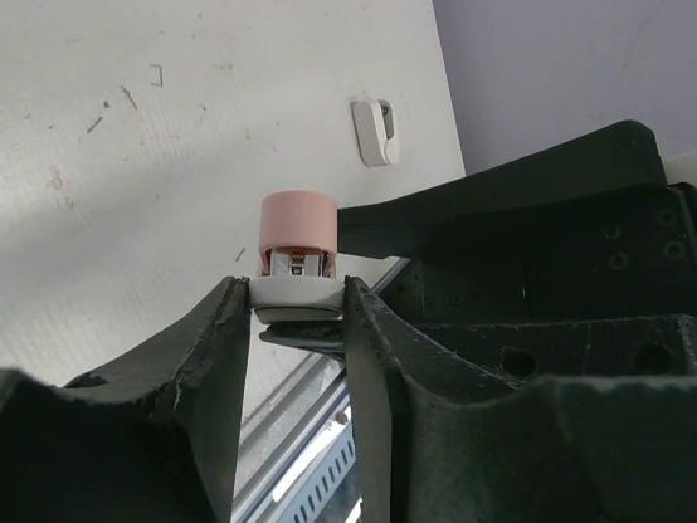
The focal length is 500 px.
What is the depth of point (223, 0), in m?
0.35
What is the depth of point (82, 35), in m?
0.27
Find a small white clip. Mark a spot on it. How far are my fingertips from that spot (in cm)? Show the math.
Where the fingertips would meet: pixel (295, 286), depth ~ 14.9 cm
Small white clip: pixel (374, 117), depth ~ 46.1 cm
Ahead = object depth - fingertip depth = 46.1 - 14.9 = 31.2 cm
Right of the fingertips ~ 7.4 cm
Down from the fingertips ~ -12.0 cm
Distance = sqrt(ahead**2 + right**2 + down**2) = sqrt(31.2**2 + 7.4**2 + (-12.0)**2) = 34.2 cm
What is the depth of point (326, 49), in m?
0.44
